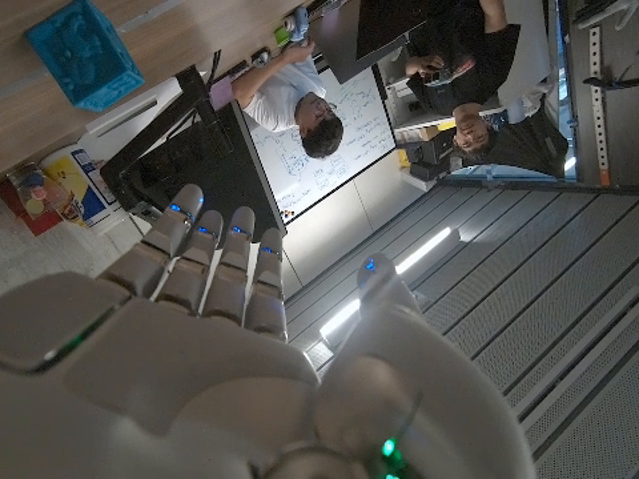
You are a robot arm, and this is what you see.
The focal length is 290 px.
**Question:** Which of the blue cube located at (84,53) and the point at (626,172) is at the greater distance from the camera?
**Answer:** point at (626,172)

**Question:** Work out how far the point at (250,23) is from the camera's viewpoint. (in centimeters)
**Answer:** 52

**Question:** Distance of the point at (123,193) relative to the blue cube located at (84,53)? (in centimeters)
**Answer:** 42

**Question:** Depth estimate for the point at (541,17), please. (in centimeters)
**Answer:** 200

